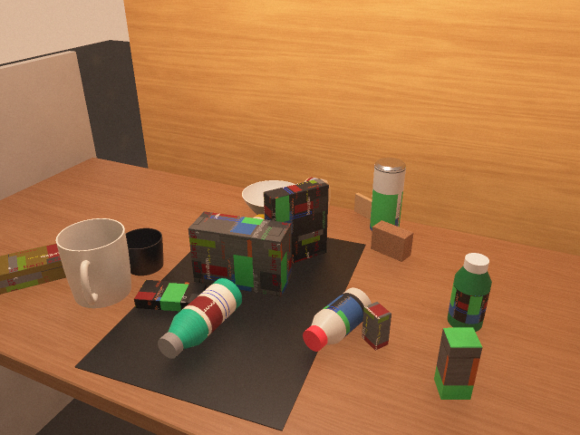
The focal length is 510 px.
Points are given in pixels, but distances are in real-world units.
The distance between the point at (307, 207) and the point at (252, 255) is 12.6 centimetres.
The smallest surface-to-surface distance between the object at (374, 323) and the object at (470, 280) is 10.0 centimetres.
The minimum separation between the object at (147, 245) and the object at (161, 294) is 3.8 centimetres.
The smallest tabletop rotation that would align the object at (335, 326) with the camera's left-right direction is 49 deg.
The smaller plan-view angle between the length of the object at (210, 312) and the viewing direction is 30 deg.
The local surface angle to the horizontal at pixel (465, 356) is 90 deg.
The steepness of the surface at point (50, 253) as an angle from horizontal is 0 deg.
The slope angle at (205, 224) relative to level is 0 deg.
